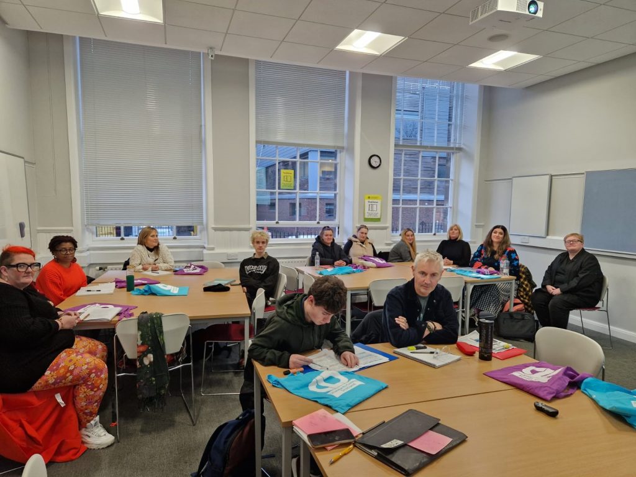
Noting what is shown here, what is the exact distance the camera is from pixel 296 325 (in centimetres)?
204

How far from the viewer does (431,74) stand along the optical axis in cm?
562

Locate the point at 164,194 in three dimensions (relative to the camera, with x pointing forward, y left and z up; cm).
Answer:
(572, 231, 67)

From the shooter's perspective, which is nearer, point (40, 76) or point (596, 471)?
point (596, 471)

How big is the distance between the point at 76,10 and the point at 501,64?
202 inches

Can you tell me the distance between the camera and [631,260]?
4.75m

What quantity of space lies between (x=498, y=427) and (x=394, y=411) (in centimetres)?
40

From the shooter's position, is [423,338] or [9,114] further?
[9,114]

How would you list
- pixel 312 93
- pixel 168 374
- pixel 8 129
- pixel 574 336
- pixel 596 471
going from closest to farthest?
pixel 596 471 < pixel 574 336 < pixel 168 374 < pixel 8 129 < pixel 312 93

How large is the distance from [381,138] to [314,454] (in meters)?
5.86

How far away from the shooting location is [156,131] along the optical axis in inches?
221

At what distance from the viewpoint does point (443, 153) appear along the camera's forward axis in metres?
7.38

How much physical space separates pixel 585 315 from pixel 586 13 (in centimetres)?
388

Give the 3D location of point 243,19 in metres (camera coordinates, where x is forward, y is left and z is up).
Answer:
(3.90, 0.77, 2.24)

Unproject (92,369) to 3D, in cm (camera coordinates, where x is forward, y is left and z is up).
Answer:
(249, 147, -85)

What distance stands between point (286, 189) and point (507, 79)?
3821mm

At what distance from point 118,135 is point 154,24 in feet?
6.42

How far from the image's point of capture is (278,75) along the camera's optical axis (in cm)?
610

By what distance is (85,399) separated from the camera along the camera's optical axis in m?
2.48

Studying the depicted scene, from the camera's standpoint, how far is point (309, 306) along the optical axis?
2.00 m

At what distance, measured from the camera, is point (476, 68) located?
5254 mm

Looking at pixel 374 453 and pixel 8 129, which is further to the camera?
pixel 8 129

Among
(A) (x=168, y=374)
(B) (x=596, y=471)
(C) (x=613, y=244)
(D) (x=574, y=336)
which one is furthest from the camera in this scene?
(C) (x=613, y=244)
